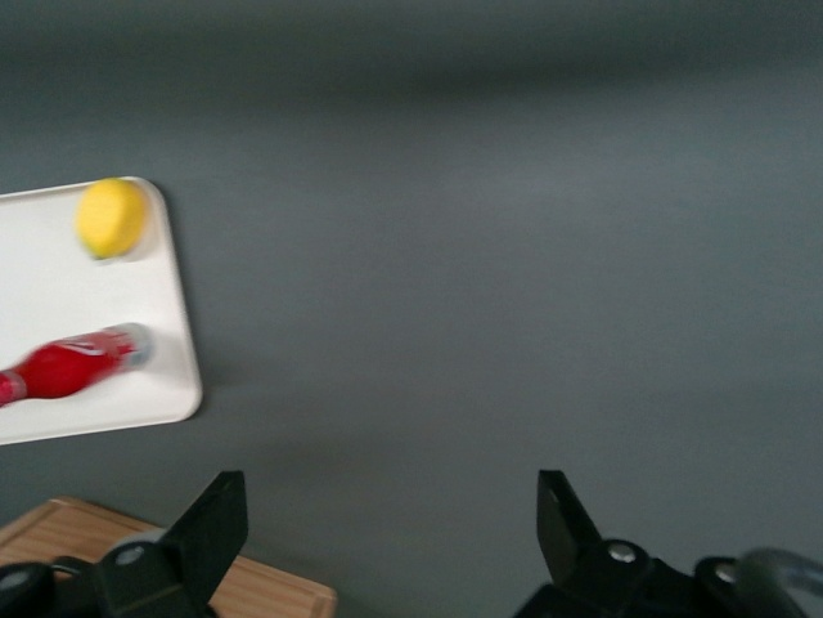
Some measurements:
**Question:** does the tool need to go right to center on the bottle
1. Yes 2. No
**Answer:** 2. No

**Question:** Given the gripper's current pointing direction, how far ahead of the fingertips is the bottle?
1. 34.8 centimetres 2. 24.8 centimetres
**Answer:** 2. 24.8 centimetres

